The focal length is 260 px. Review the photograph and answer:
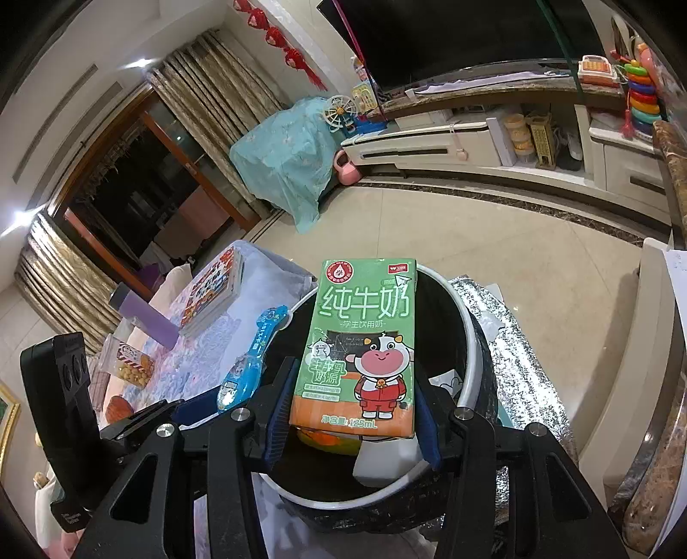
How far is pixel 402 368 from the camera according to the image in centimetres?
9.8

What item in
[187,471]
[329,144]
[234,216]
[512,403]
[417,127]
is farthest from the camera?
[234,216]

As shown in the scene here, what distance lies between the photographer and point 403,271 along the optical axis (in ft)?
0.394

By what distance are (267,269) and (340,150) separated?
61.88 inches

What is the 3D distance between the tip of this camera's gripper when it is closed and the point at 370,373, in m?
0.032

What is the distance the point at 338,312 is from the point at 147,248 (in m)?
4.068

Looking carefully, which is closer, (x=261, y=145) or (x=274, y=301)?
(x=274, y=301)

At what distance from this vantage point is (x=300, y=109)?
1644 mm

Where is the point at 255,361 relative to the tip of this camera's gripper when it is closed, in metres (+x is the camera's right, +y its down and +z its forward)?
(-0.067, 0.010, 0.044)

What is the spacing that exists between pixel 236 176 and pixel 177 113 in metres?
0.952

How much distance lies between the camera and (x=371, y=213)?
1419mm

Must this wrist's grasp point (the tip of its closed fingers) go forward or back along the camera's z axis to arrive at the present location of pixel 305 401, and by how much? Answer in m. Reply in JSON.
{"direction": "back", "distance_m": 0.032}

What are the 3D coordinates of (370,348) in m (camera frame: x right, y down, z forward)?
(0.009, 0.021, 0.105)

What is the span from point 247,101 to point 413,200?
2098 mm

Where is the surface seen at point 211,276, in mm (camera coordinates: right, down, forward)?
(-304, -41, 527)

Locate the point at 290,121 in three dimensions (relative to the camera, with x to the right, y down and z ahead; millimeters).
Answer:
(-452, -1336, 1680)

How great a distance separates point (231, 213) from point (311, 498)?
2.906 m

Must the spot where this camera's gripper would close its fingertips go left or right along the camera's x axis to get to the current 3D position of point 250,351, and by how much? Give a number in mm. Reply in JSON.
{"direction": "left", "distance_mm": 73}

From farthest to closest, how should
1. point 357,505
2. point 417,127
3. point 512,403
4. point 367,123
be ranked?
point 367,123, point 417,127, point 512,403, point 357,505

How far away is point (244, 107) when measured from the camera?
6.520ft

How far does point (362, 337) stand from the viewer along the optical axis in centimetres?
10.8

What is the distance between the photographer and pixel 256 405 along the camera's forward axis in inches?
3.20

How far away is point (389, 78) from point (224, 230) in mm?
3081

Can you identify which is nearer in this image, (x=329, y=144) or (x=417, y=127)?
(x=417, y=127)

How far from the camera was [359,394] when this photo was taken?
9.5 cm

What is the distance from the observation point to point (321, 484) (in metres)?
0.160

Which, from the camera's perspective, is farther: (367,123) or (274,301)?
(367,123)
